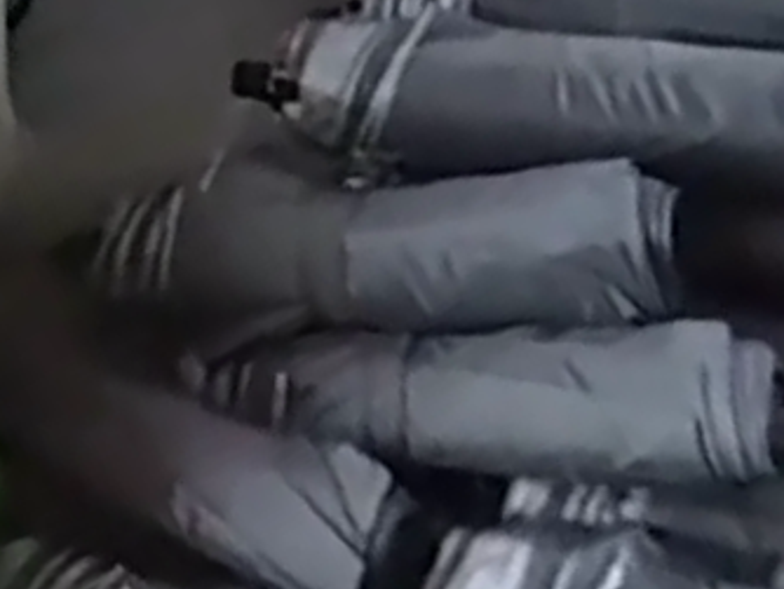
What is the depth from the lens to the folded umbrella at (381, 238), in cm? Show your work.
Edge pixels: (97, 241), (673, 241)
True size across the view ≈ 19.4 cm
Apparent size = 673 - 97 = 576 px
Focal length ≈ 1530 px
Distance from the camera = focal length × true size / apparent size = 1530 × 19.4 / 576 = 51.5 cm
